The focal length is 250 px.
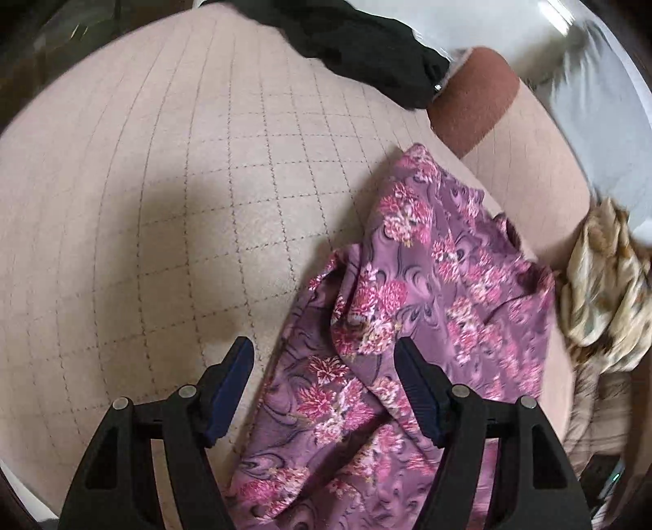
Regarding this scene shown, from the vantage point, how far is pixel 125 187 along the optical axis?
0.151 metres

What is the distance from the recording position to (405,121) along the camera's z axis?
1.073 feet

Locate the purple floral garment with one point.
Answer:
(428,285)

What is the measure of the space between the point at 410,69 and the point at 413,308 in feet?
1.175

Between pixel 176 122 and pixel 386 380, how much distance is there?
0.976 feet

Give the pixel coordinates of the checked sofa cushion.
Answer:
(171, 212)

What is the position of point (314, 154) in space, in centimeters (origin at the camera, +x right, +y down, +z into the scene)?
(-1.0, -12.1, 23.4)

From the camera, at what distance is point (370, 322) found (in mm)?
163

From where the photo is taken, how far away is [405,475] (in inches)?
6.39

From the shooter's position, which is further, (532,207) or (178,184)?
(532,207)

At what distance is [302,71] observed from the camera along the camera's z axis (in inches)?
10.59

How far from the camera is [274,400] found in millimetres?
138

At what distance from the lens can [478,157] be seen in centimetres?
36.8

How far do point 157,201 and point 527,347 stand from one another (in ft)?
1.577

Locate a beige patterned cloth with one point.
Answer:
(602, 285)

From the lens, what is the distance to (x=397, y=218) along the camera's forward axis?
201 mm

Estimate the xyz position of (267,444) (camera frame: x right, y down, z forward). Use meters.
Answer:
(-0.034, 0.103, 0.123)

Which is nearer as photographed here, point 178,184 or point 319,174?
point 178,184

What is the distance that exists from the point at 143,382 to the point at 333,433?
133 mm

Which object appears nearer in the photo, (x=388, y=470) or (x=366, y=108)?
(x=388, y=470)
